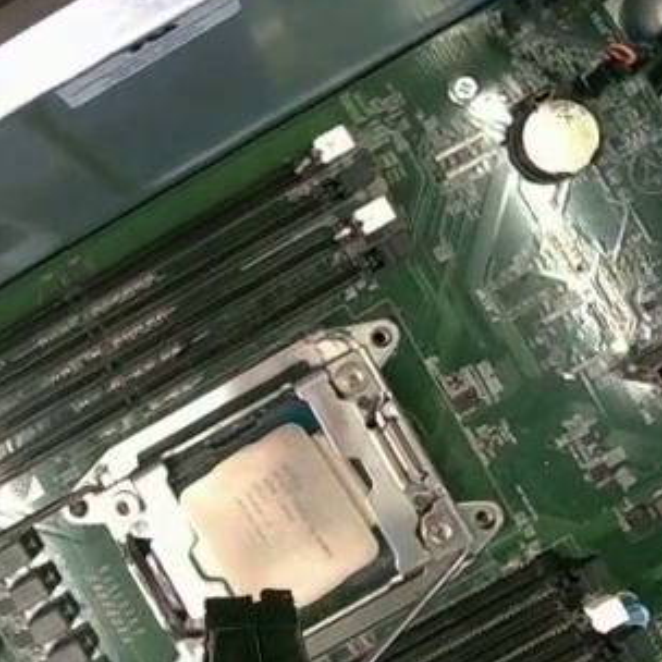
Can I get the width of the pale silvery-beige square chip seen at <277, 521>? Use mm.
44 millimeters
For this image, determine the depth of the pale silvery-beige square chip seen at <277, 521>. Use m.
0.225 meters
